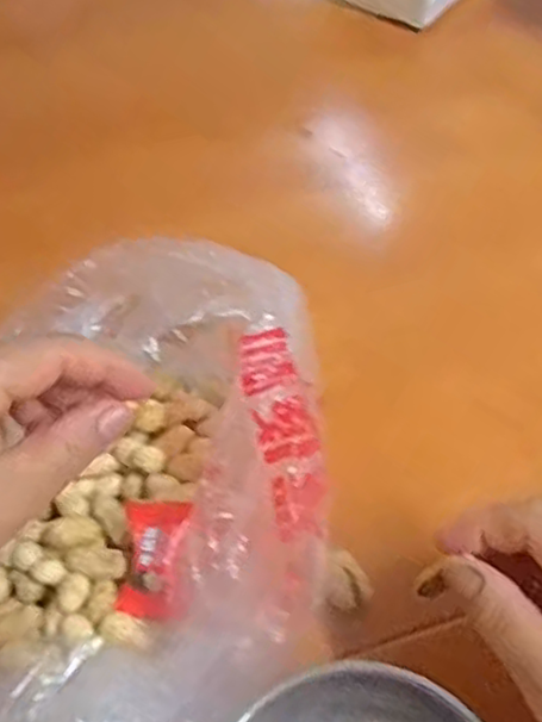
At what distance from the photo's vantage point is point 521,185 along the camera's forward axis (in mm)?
523

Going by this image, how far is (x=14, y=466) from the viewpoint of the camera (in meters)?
0.273

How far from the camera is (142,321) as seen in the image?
1.336ft

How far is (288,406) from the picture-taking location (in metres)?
0.333

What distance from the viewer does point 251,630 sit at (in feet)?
1.052

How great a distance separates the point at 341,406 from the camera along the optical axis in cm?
41.4

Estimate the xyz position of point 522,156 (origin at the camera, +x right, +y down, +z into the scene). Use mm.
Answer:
(172, -140, 542)

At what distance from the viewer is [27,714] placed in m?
0.307

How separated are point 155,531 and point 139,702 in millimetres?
73

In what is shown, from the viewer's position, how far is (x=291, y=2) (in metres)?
0.659

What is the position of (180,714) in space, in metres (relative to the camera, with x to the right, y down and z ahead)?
(-0.034, 0.135, 0.307)

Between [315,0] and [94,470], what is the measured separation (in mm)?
454

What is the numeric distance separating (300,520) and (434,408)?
130 mm

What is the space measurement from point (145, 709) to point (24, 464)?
0.110 m

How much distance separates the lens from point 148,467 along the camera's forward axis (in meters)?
0.390

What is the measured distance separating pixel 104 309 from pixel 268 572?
0.169m

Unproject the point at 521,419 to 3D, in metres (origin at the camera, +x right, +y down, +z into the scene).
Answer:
(0.134, 0.031, 0.424)

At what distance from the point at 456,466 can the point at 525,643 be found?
14.2 cm
